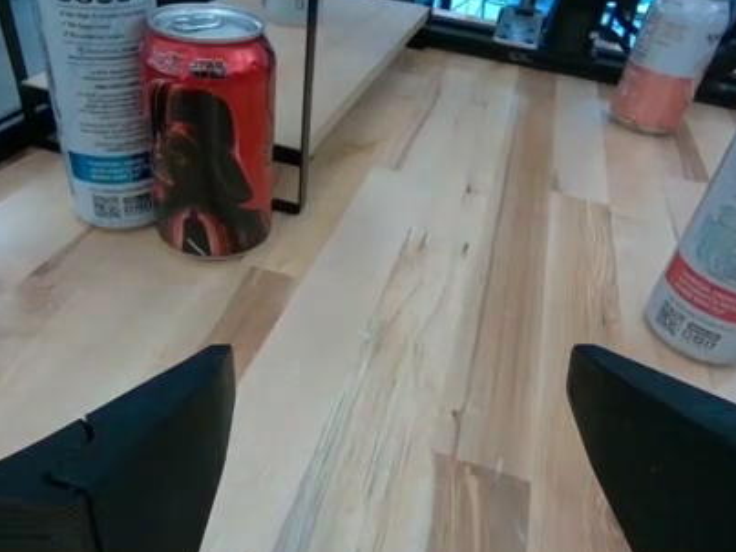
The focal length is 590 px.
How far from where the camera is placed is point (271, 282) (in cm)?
33.7

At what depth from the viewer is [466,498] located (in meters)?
0.24

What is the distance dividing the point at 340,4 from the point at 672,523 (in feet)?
2.21

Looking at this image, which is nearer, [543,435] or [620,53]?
[543,435]

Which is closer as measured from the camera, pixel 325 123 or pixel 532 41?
pixel 325 123

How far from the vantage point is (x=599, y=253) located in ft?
1.33

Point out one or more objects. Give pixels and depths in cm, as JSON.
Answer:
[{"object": "red can", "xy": [207, 127], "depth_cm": 27.8}, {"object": "white can", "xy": [95, 70], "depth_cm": 27.7}]

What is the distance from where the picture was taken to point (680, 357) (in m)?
0.33

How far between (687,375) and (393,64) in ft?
1.53

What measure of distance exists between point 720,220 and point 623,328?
85 mm

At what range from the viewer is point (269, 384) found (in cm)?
28.3

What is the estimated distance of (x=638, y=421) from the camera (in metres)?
0.09

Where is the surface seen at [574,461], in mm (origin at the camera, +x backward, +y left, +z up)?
(-267, -92, -83)

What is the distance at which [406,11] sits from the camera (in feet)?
2.18

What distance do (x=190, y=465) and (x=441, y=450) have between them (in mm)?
196

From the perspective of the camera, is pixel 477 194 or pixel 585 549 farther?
pixel 477 194

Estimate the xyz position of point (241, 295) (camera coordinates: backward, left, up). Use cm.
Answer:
(-32.5, 7.0, -1.1)

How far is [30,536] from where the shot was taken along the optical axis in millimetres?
49
